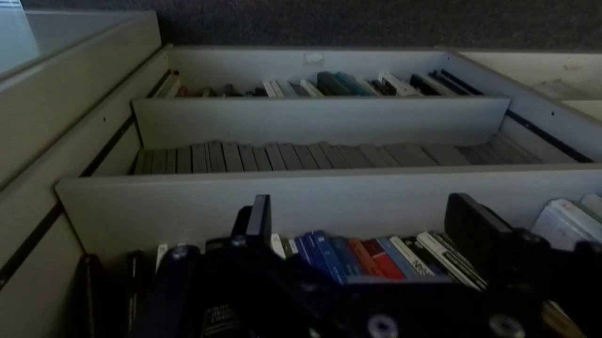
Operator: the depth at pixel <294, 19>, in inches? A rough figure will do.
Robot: About 47 inches.
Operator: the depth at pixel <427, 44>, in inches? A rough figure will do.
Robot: About 52 inches.
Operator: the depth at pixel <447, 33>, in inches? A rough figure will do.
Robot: About 51 inches.
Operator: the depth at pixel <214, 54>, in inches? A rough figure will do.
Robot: About 44 inches.
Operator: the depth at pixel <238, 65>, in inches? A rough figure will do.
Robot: About 45 inches.
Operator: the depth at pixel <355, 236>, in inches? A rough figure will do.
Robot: About 23 inches.
